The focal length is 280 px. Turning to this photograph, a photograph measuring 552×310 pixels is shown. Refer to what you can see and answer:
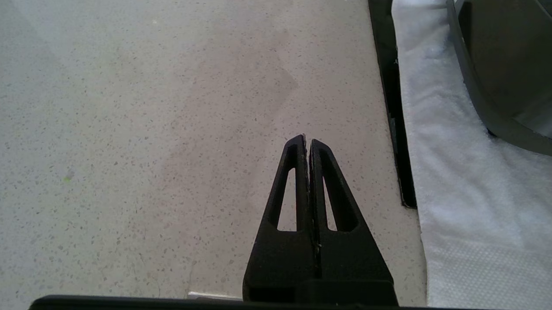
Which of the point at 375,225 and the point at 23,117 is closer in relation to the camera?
the point at 375,225

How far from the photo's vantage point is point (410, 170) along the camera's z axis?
0.33m

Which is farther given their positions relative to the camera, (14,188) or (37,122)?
(37,122)

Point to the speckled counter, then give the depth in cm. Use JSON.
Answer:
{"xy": [149, 128], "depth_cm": 35.4}

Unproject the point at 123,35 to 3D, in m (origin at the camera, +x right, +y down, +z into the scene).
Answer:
(-0.240, -0.188, 0.446)

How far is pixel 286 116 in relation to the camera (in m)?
0.37

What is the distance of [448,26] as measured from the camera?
0.45m

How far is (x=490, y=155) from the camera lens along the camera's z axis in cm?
33.1

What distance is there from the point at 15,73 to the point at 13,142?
125 millimetres

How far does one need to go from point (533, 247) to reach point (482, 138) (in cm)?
13.0

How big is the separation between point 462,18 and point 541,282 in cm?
29.2

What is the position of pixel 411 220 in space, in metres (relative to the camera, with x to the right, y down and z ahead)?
(0.145, 0.070, 0.300)

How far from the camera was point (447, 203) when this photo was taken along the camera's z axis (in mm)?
305

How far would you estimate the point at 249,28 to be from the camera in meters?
0.47

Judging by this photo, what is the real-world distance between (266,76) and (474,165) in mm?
286

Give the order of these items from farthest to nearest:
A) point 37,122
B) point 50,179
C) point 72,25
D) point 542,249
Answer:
1. point 72,25
2. point 37,122
3. point 50,179
4. point 542,249

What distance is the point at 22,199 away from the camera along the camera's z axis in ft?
0.99

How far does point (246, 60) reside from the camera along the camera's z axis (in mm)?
427
